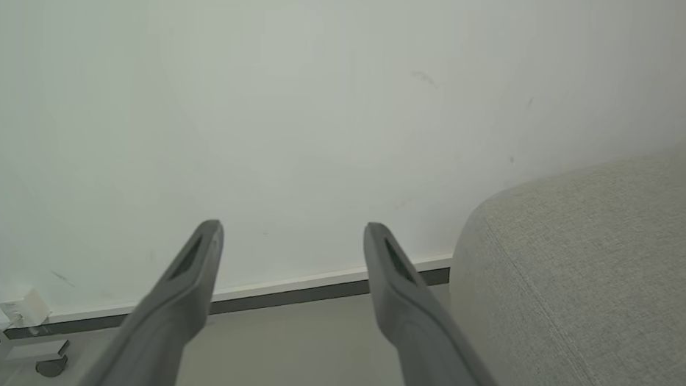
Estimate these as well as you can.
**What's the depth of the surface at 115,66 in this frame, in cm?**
58.1 centimeters

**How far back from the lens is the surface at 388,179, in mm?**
684 millimeters

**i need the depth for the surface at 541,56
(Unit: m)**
0.593 meters

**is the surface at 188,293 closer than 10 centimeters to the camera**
yes

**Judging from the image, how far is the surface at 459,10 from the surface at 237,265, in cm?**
63.4 centimeters

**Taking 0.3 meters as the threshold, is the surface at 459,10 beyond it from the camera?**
yes

